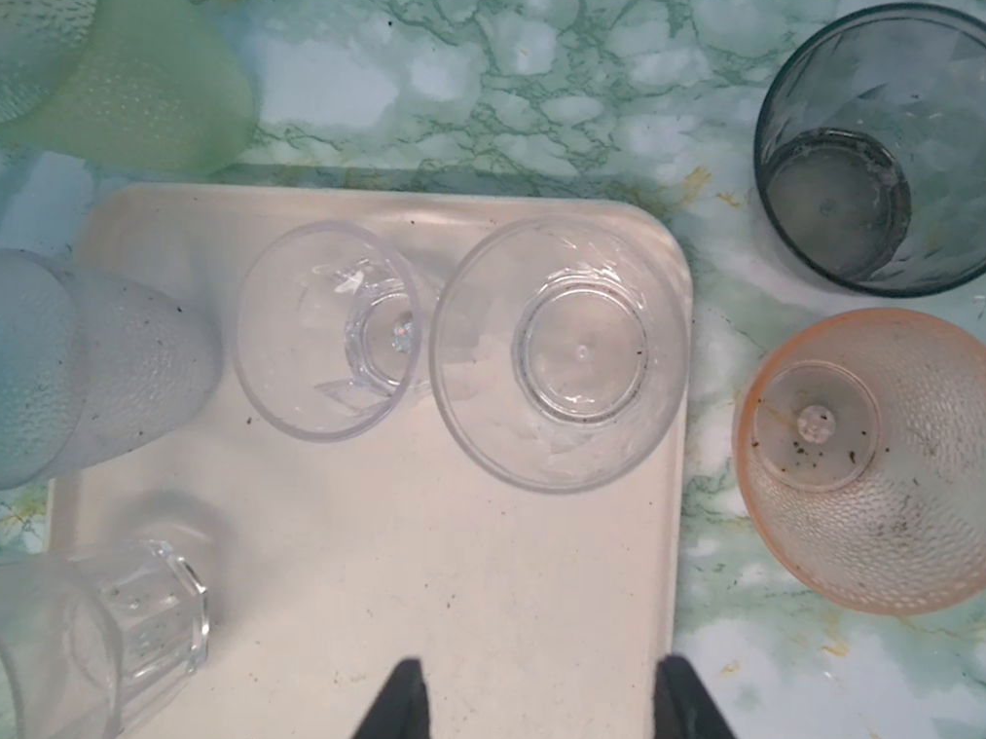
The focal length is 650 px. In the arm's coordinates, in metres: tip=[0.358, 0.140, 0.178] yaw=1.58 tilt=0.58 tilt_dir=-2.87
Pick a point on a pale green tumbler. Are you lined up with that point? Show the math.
Pale green tumbler: pixel (54, 47)
Spot straight below the gripper: (597, 495)
Gap right in the image ≈ -0.157 m
Gap up in the image ≈ 0.135 m
Image right, in the arm's axes = (cos(yaw), sin(yaw)) = (cos(1.58), sin(1.58)) = (-0.009, 1.000)
Image up, in the arm's axes = (-sin(yaw), cos(yaw)) = (-1.000, -0.009)
Move = gap right · image right + gap up · image up = -0.157 · (-0.009, 1.000) + 0.135 · (-1.000, -0.009) = (-0.134, -0.158) m
Goal = tip + move = (0.358, 0.140) + (-0.134, -0.158) = (0.224, -0.018) m
Length of the move = √((-0.134)² + (-0.158)²) = 0.207 m
Lined up (within 0.02 m)? 0.207 ≥ 0.02, so no
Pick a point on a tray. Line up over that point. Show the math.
Tray: pixel (365, 553)
Spot straight below the gripper: (597, 495)
Gap right in the image ≈ -0.096 m
Gap up in the image ≈ -0.026 m
Image right, in the arm's axes = (cos(yaw), sin(yaw)) = (cos(1.58), sin(1.58)) = (-0.009, 1.000)
Image up, in the arm's axes = (-sin(yaw), cos(yaw)) = (-1.000, -0.009)
Move = gap right · image right + gap up · image up = -0.096 · (-0.009, 1.000) + (-0.026) · (-1.000, -0.009) = (0.027, -0.096) m
Goal = tip + move = (0.358, 0.140) + (0.027, -0.096) = (0.385, 0.044) m
Length of the move = √(0.027² + (-0.096)²) = 0.100 m
Lined up before the move (within 0.02 m)? 0.100 ≥ 0.02, so no
